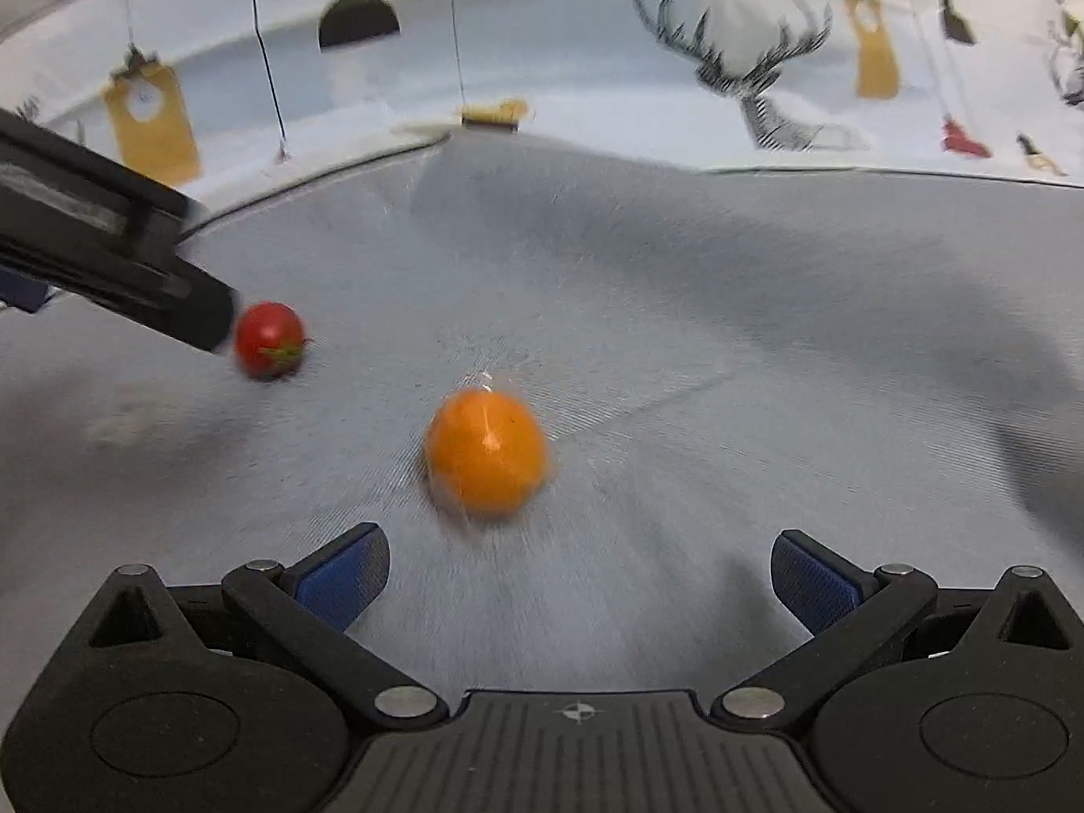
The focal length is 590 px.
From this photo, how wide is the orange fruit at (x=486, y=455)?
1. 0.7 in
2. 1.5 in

2

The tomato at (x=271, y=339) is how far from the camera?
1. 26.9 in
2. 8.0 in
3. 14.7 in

2

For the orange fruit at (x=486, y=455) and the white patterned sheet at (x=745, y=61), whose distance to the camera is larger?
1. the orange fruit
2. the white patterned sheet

2

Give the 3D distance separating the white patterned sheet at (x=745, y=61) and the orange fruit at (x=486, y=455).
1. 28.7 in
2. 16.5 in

2

